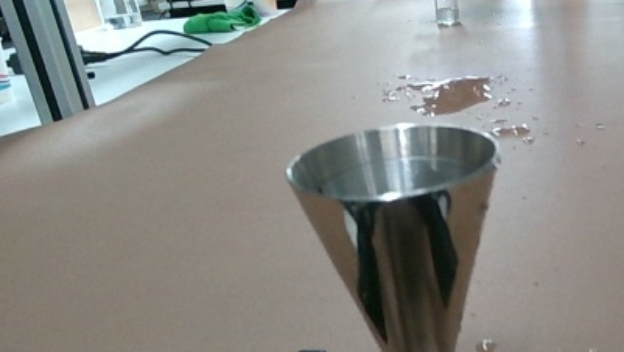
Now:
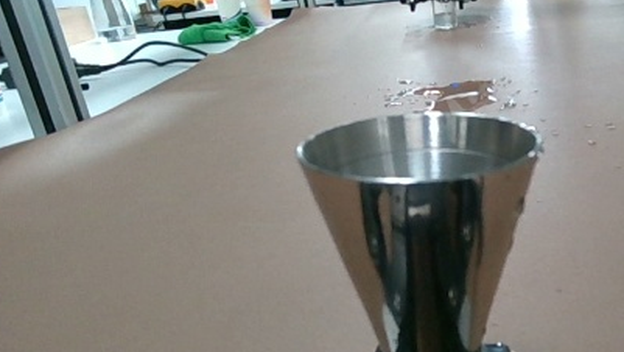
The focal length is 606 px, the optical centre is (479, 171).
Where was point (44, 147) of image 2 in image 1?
[50, 134]
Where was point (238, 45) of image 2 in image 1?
[243, 36]
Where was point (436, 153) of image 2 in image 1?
[408, 161]
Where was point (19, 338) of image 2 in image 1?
[25, 317]
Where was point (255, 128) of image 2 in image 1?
[256, 119]
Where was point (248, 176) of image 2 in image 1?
[247, 167]
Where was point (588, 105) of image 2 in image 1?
[581, 104]
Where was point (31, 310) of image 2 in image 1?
[37, 291]
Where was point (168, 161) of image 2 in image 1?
[170, 150]
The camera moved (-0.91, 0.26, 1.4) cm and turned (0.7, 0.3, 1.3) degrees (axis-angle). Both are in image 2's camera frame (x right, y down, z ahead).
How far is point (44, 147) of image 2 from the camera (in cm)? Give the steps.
Match in image 1: (50, 134)
Lens distortion: small
Without the rotation = (50, 134) rotated by (-0.7, -0.3, -1.3) degrees = (45, 151)
Disparity in y = 151 − 147 = 4 px, too small to triangulate
Depth ≈ 58.3 cm
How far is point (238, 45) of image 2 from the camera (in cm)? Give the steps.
Match in image 1: (243, 36)
Lens distortion: small
Without the rotation = (243, 36) rotated by (-0.7, -0.3, -1.3) degrees = (237, 49)
Disparity in y = 49 − 45 = 4 px, too small to triangulate
Depth ≈ 117.2 cm
